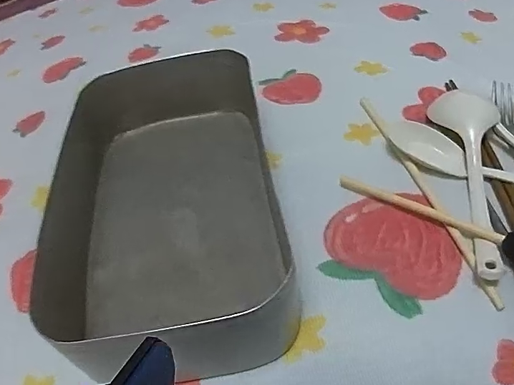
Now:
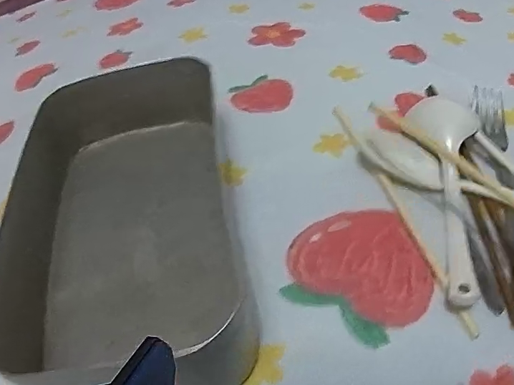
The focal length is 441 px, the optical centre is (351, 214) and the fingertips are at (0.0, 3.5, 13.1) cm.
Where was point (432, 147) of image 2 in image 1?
[456, 137]
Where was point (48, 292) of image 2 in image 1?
[88, 270]
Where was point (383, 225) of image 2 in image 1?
[413, 207]
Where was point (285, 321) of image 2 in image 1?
[325, 294]
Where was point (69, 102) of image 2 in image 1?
[106, 91]
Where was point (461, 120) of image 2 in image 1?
[482, 113]
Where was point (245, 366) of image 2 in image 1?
[289, 335]
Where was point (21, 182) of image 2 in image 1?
[64, 165]
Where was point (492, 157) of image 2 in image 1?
[512, 146]
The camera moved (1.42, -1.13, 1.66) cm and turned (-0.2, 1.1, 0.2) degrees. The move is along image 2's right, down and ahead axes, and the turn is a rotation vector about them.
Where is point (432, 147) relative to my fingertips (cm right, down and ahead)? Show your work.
Same point in image 1: (456, 137)
Lens distortion: too large to triangulate
Estimated depth: about 27.5 cm
Right of the camera: about 5.2 cm
Down from the camera: about -4.3 cm
Offset = (right, down, depth) - fingertips = (5.2, -4.3, 27.5) - (0.0, 3.5, 13.1) = (5.2, -7.8, 14.4) cm
Between the fingers? no
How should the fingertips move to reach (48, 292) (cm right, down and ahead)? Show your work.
Same point in image 1: (88, 270)
Lens distortion: too large to triangulate
Estimated depth: about 20.5 cm
Right of the camera: about -17.3 cm
Down from the camera: about 4.4 cm
Offset = (right, down, depth) - fingertips = (-17.3, 4.4, 20.5) - (0.0, 3.5, 13.1) = (-17.3, 0.9, 7.4) cm
Between the fingers? no
